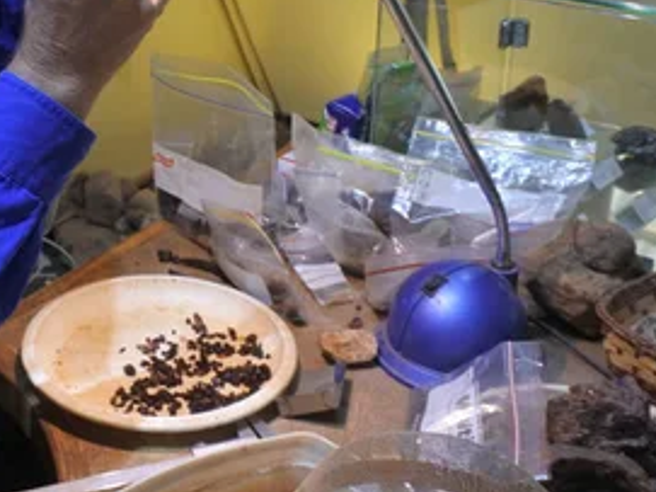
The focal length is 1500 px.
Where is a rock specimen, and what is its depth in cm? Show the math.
Position in the image: (582, 272)
Edges: (545, 309), (625, 231)
Apparent size = √((625 − 545)² + (309 − 231)²) = 112 px
Actual size ≈ 8.7 cm
Distance from the camera = focal length × actual size ÷ apparent size = 1500 × 8.7 ÷ 112 = 116.5 cm
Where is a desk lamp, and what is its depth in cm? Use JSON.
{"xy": [436, 292], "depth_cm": 108.9}
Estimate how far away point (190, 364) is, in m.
1.098
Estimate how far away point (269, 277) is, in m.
1.186
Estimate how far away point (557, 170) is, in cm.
126.4
